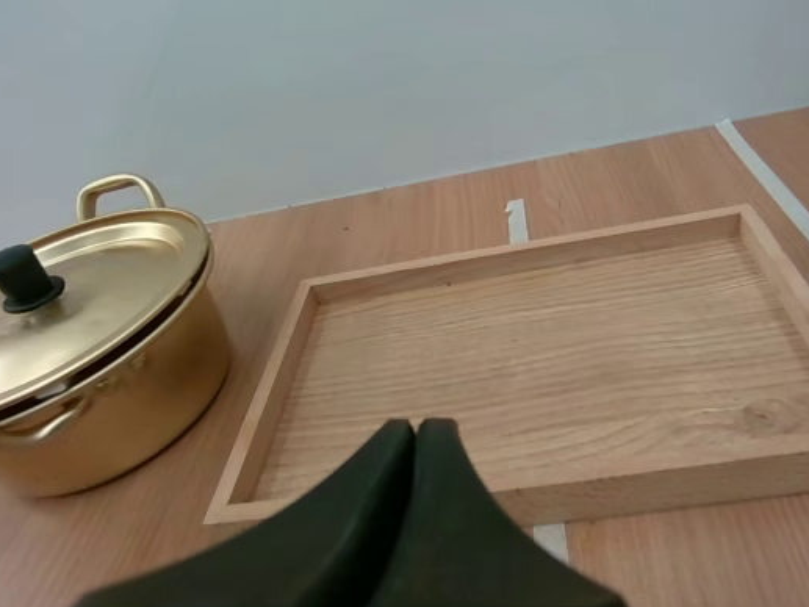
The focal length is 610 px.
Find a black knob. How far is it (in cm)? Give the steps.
Location: (17, 276)
Edges: (5, 248), (40, 305)
Apparent span = √((40 − 5)² + (305 − 248)²) = 67 px
Physical span ≈ 3.1 cm
Distance = focal length × physical span / apparent span = 610 × 3.1 / 67 = 28.2 cm
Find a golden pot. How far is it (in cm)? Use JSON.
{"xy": [93, 359], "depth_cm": 24.9}
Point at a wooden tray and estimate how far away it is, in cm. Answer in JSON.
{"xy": [562, 369], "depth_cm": 28.3}
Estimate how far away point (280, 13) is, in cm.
41.2
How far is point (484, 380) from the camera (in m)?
0.288
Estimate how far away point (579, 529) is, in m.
0.226
